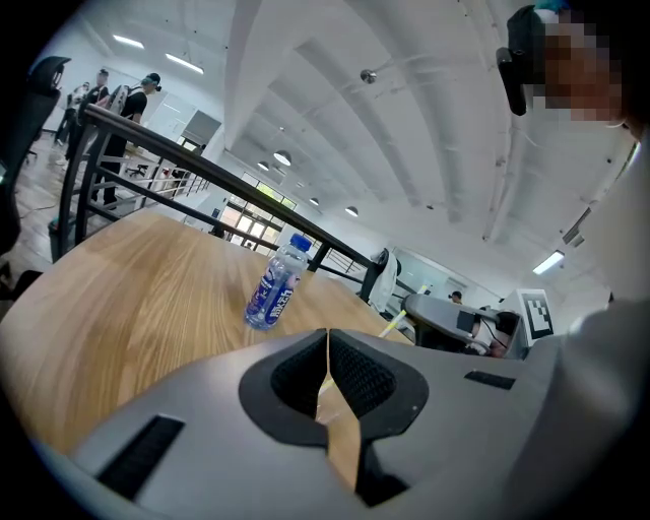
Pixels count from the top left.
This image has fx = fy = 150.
The picture puts the spot at pixel (275, 289) at a depth of 27 centimeters.
From the lens, the bottle at (272, 285) is about 27 centimeters away.
The spot at pixel (386, 252) lies at roughly 120 centimeters from the camera.
Behind the spot at pixel (433, 272), at a greater camera distance, sits the spot at pixel (283, 171), by 178 centimeters.
The direct distance between the spot at pixel (373, 240) and the bottle at (272, 285) works out to 613 centimeters.
The camera is separated from the spot at pixel (373, 240) by 601 centimeters.
Of the spot at pixel (337, 297) and the spot at pixel (229, 156), the one sitting further away is the spot at pixel (229, 156).
